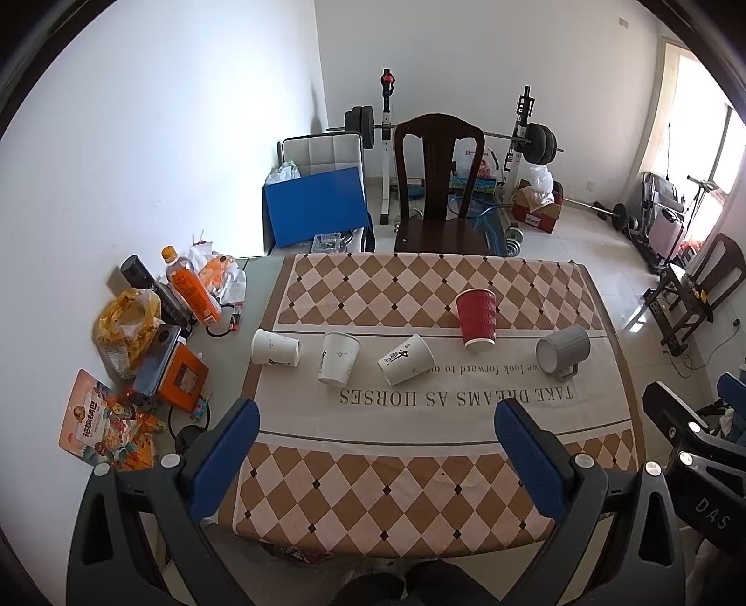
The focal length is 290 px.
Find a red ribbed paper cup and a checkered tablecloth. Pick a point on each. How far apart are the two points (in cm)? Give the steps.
Red ribbed paper cup: pixel (477, 320), depth ≈ 53.8 cm
Checkered tablecloth: pixel (419, 489), depth ≈ 41.7 cm
Gap across the image ≈ 31.1 cm
Depth gap = 53.8 - 41.7 = 12.1 cm
Total distance = √(gap across the image² + depth gap²) = √(31.1² + 12.1²) = 33.4 cm
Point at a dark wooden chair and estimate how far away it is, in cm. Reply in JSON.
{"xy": [438, 186], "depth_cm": 125.5}
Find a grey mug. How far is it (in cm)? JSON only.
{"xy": [562, 350], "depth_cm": 47.5}
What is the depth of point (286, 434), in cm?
48.4
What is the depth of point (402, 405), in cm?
51.2
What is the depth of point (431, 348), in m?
0.581
